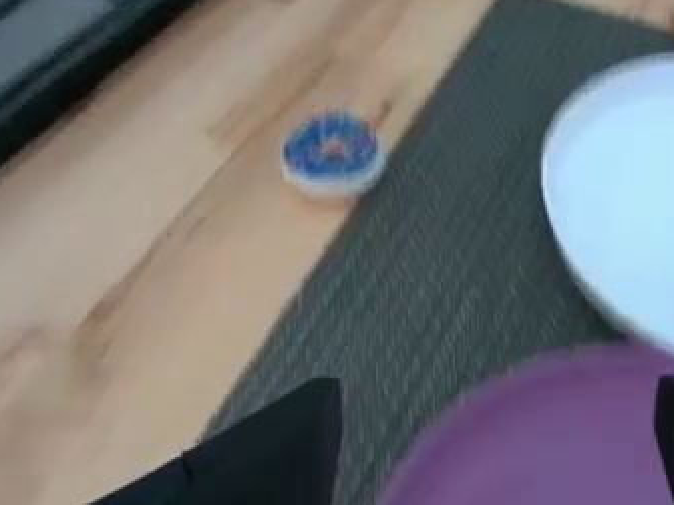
(1) Find the real distance, not the image one, between the point at column 234, row 69 and the point at column 425, row 63. Answer in a sentence.
Solution: They're about 0.106 m apart.
(2) Find the real distance, not the image one, between the point at column 522, row 236 and the point at column 477, row 385. Answer in a sentence.
Solution: They're about 0.080 m apart.
(3) Find the real distance, not the image one, between the point at column 395, row 147 and the point at column 41, row 373. Answer in a sentence.
Solution: They're about 0.187 m apart.
(4) The point at column 522, row 236 — depth? Answer in a sentence.
Solution: It's 0.295 m away.
(5) Which sits further from the lens, the point at column 644, row 131 or the point at column 477, row 385? Answer in a sentence.
Solution: I'd go with the point at column 644, row 131.
(6) I wonder if the point at column 41, row 373 is further away from the camera than the point at column 425, row 63. True or false?
Solution: false
